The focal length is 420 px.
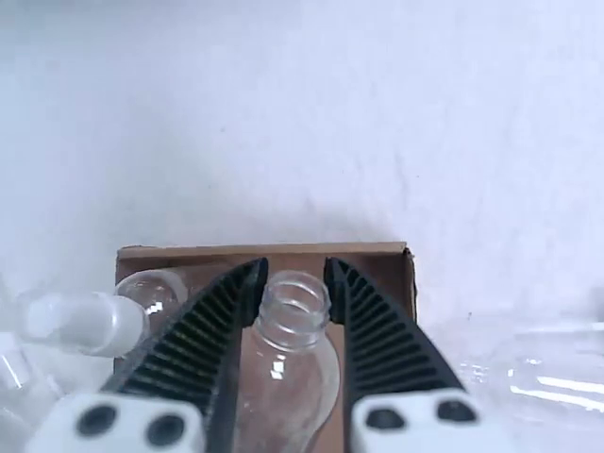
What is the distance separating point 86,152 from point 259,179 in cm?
12.9

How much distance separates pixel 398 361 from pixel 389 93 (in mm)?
197

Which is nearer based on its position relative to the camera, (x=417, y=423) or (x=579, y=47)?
(x=417, y=423)

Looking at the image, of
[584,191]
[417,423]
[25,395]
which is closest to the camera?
[417,423]

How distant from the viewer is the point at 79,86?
0.30m

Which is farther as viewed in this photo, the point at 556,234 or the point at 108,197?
the point at 108,197

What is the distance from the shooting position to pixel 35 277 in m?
0.30

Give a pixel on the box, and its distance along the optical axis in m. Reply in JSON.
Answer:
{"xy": [378, 257], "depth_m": 0.243}

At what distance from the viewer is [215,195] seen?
0.28m

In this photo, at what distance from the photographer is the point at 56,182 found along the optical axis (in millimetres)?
301

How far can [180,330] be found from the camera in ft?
0.33

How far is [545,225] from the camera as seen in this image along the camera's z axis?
9.20 inches

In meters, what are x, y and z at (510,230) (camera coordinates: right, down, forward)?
(0.111, 0.002, 0.237)

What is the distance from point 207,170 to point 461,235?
0.532ft

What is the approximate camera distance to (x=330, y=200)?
259 mm

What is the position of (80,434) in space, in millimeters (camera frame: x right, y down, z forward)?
(-38, 34, 70)

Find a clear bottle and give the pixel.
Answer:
[288,349]

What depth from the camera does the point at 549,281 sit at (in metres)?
0.23

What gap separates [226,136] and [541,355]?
224 mm
